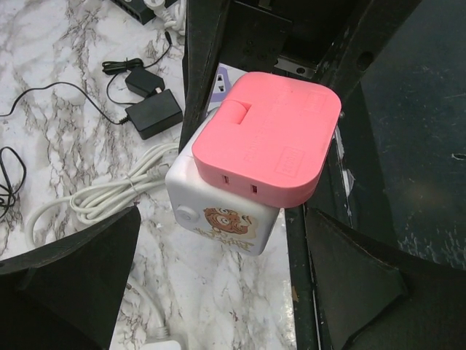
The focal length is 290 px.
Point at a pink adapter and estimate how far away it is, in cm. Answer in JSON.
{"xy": [261, 149], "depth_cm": 11.7}
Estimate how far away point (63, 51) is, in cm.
48.0
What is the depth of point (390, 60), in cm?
50.6
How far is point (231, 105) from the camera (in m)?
0.135
